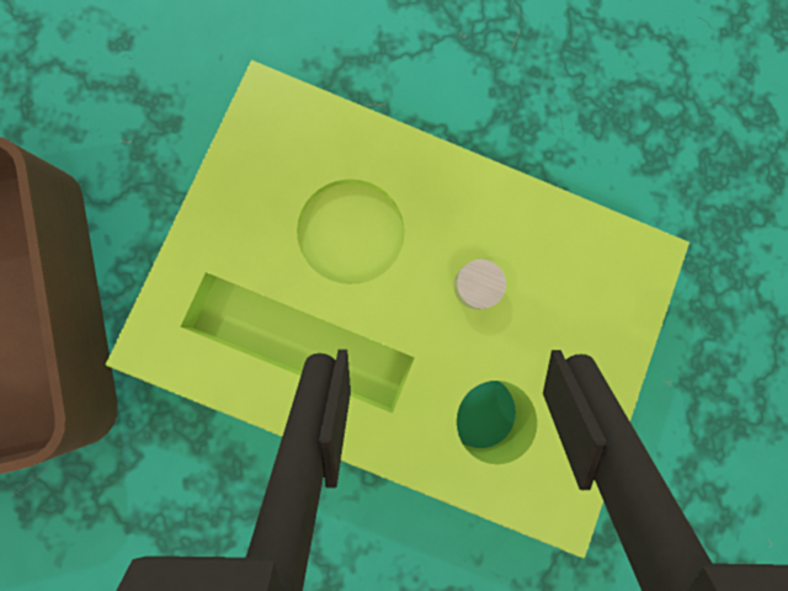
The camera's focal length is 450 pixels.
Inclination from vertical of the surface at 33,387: 90°
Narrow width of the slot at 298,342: 2 cm
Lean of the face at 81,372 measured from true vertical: 0°
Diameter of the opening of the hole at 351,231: 4 cm
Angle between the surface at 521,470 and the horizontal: 0°
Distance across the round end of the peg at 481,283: 2 cm
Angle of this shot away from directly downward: 7°
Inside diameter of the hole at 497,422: 3 cm
